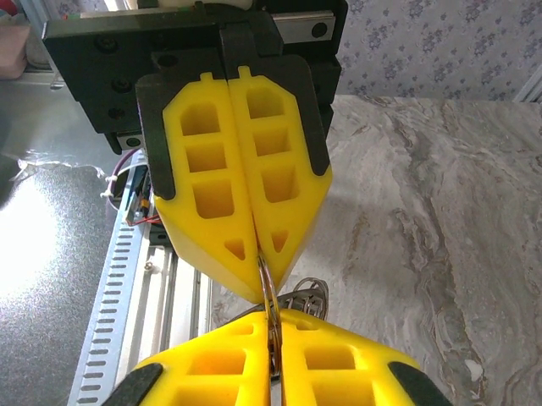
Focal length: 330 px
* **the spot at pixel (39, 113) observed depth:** 556 millimeters
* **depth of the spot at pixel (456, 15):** 629 millimeters
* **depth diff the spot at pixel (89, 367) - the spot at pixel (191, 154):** 238 millimeters
